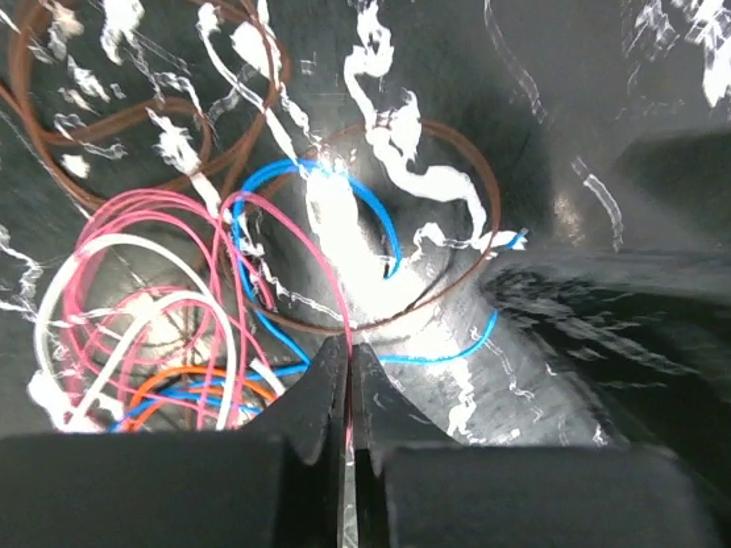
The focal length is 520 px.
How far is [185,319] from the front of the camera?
206 millimetres

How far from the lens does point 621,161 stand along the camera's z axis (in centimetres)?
22.5

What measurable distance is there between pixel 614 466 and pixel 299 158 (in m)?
0.18

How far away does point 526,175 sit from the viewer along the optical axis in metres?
0.22

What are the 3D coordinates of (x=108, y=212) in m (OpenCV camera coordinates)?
(-0.097, -0.023, 0.193)

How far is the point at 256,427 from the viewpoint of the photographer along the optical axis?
0.08 metres

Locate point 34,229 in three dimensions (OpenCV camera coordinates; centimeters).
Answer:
(-12.4, -1.7, 19.0)

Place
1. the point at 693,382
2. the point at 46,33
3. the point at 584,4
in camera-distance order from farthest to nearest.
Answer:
1. the point at 584,4
2. the point at 46,33
3. the point at 693,382

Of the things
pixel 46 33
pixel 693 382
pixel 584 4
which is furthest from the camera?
pixel 584 4

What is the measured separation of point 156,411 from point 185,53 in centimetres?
14.2

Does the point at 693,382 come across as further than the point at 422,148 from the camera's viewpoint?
No

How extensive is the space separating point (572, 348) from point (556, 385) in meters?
0.16

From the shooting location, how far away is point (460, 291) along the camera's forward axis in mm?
224

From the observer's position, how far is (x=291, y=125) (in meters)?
0.20

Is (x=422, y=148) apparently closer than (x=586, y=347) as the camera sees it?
No

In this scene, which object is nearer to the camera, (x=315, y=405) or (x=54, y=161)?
(x=315, y=405)

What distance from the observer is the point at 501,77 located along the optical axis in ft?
0.68

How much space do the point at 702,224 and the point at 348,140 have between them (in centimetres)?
12.4

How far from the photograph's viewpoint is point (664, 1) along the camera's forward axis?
0.21 meters

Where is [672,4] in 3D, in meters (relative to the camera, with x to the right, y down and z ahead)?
(0.127, -0.112, 0.215)

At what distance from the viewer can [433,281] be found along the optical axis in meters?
0.22

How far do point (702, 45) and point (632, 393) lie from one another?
20.1cm

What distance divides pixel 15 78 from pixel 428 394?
0.18m
